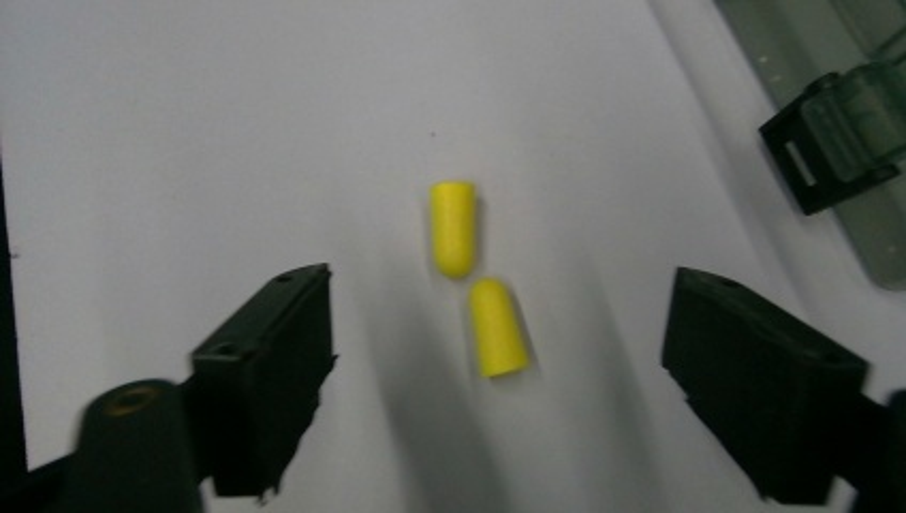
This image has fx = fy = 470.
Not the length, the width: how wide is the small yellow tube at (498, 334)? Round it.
roughly 1 centimetre
